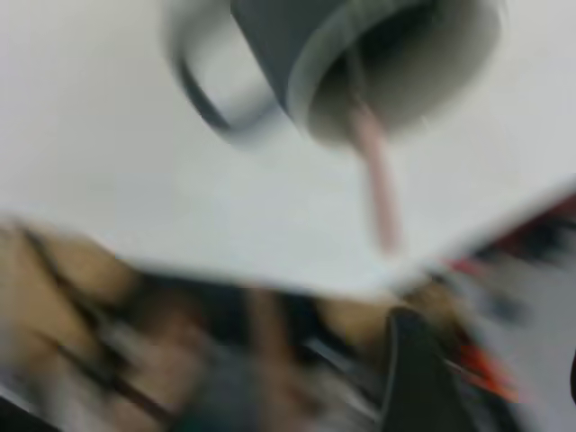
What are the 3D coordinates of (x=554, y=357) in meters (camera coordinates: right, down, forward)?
(0.594, 0.308, 1.268)

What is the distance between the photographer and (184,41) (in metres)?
0.292

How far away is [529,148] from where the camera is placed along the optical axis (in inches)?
20.67

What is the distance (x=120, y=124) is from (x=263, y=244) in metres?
0.221

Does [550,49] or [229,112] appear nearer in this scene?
[229,112]

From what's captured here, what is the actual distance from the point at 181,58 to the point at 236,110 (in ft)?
0.195

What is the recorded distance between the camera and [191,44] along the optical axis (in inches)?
11.63

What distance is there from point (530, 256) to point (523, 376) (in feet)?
1.002

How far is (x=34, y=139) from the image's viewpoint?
0.320 m

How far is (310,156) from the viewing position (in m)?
0.424

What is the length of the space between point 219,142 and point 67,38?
4.97 inches

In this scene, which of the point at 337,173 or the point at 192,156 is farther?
the point at 337,173

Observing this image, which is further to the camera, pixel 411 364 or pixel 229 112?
pixel 229 112

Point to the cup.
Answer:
(297, 45)

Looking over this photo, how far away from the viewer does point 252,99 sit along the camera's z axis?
1.144 feet

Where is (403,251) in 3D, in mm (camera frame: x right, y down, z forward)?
(127, 33, 638)

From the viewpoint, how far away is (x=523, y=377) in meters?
1.322

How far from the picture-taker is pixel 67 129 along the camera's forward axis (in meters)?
0.321
